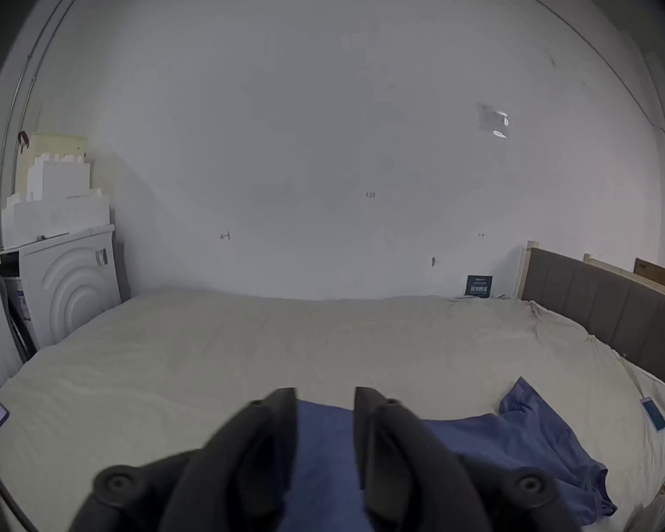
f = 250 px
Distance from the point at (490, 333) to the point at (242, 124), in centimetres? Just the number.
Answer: 129.4
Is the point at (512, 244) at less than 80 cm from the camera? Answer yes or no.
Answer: No.
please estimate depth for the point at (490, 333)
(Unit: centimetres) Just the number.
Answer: 73.6
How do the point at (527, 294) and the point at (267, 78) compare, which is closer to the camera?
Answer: point at (267, 78)
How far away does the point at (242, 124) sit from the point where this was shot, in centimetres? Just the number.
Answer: 92.5
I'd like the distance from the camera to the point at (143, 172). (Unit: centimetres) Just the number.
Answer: 92.5
